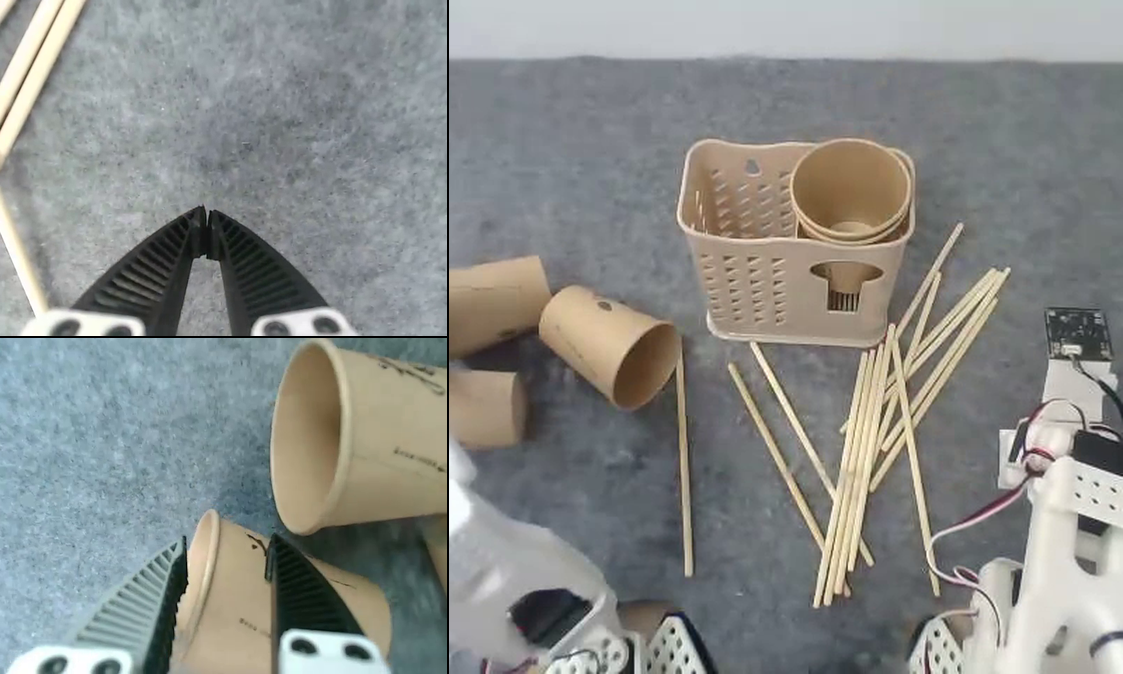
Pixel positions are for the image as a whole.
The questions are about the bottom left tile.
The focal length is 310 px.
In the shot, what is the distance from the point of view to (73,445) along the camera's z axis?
16.6 cm

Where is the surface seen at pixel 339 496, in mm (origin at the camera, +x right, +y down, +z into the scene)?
(36, -3, 97)

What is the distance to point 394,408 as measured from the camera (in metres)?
0.091

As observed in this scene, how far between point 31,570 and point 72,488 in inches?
2.20

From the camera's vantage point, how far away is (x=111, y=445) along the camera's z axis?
0.165 meters

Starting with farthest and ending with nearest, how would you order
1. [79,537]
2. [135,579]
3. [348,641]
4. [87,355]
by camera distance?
[79,537], [87,355], [135,579], [348,641]

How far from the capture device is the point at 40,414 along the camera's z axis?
163mm

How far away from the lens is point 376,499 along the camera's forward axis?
0.101m

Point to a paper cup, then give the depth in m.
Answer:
(234, 615), 0.119 m

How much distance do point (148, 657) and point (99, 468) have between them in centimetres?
11.7

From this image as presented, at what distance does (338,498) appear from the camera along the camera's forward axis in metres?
0.098

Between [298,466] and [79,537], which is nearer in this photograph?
[298,466]

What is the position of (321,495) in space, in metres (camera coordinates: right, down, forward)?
(0.041, -0.005, 0.133)

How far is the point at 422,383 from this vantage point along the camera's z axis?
0.313 feet

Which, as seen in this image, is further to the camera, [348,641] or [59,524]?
[59,524]

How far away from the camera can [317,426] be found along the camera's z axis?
5.35 inches

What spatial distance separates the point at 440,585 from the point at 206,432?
0.505 ft

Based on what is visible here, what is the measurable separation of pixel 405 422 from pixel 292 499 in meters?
0.053
